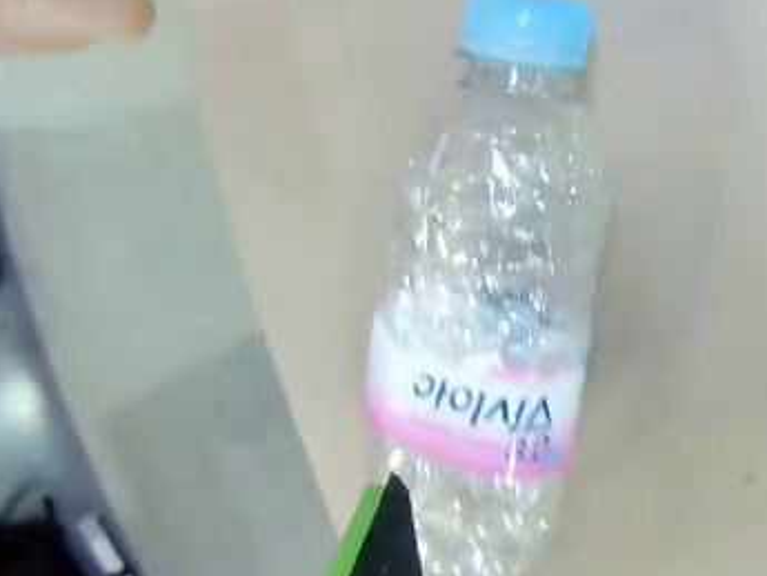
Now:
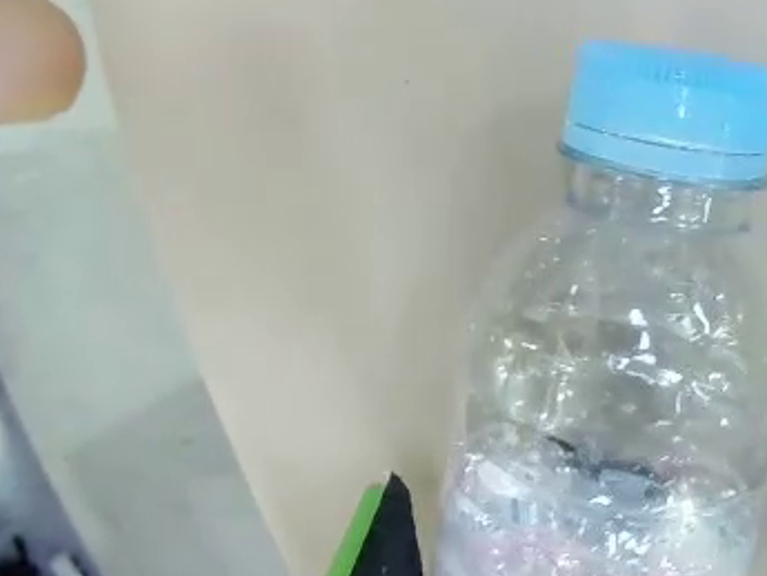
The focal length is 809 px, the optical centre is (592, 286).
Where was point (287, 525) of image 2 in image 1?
[286, 345]
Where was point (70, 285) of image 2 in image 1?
[113, 255]
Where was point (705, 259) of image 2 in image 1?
[540, 113]
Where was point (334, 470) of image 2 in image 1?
[322, 298]
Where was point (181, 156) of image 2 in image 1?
[233, 72]
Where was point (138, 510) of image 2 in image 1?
[166, 472]
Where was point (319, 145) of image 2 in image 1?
[325, 64]
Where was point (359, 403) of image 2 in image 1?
[342, 246]
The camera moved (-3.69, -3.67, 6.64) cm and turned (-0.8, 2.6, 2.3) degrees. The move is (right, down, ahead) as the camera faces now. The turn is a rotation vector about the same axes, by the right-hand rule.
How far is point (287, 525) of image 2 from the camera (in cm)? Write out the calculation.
In image 1: (286, 345)
Lens distortion: too large to triangulate
Depth: about 17.5 cm
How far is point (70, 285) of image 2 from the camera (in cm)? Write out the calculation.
In image 1: (113, 255)
Lens distortion: too large to triangulate
Depth: about 114.6 cm
